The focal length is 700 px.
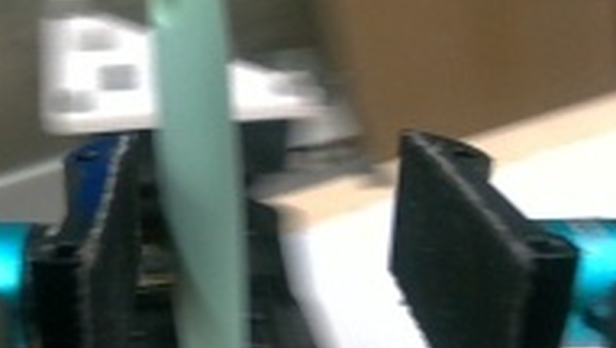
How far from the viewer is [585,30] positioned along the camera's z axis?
2022 millimetres

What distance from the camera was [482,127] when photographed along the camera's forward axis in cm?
206.0

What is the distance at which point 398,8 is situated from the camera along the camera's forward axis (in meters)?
1.88

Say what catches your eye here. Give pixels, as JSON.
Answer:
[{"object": "green handle", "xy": [191, 101]}]

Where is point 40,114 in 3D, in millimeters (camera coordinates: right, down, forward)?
(-1029, -230, 2579)

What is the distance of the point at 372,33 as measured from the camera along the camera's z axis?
189.5 centimetres

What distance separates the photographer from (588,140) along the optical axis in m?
0.56

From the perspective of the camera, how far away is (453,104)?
2.02m

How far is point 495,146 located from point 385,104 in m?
1.40

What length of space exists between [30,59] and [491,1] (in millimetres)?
1606

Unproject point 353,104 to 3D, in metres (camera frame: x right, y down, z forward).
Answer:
(0.116, -0.191, 1.962)

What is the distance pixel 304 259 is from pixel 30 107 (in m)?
2.34

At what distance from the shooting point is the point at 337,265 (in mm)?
477

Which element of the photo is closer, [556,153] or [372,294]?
[372,294]

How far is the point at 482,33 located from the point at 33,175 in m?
1.72

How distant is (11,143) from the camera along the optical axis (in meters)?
2.59

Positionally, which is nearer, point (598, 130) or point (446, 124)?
point (598, 130)

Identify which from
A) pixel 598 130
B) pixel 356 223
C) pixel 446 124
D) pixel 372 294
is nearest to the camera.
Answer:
pixel 372 294
